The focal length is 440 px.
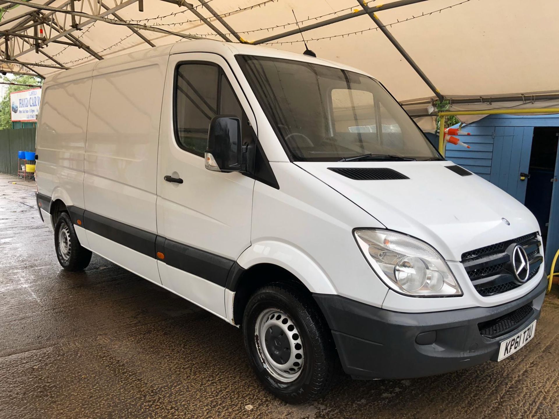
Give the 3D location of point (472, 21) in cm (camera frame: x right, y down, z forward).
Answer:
(223, -217, 513)

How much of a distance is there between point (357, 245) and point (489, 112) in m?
4.33

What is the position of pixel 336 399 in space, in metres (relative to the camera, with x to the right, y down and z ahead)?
(0.36, 1.21, 2.83)

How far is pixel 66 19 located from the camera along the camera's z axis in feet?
33.9

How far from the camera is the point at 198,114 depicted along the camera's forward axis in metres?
3.15

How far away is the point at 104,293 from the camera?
4684mm

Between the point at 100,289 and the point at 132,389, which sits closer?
the point at 132,389

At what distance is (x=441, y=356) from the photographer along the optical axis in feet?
7.27

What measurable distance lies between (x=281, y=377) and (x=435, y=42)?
4.78 metres

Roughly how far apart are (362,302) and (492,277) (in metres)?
0.75

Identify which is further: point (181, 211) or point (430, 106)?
point (430, 106)

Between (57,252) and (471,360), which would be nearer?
(471,360)

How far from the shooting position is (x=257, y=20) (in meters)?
7.32

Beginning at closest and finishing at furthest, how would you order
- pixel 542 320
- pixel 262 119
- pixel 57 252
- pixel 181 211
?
pixel 262 119, pixel 181 211, pixel 542 320, pixel 57 252

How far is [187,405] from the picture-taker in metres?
2.73

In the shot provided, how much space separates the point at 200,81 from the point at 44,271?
3652 mm

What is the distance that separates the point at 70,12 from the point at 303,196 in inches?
311

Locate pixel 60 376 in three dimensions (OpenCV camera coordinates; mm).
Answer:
(-1501, 1145, 3055)

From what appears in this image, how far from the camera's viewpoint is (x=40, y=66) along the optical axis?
13000 mm

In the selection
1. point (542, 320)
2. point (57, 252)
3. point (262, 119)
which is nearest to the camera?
point (262, 119)

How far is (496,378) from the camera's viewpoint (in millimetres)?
3113

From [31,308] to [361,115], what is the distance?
355 cm

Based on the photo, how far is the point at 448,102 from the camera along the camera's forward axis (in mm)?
6434
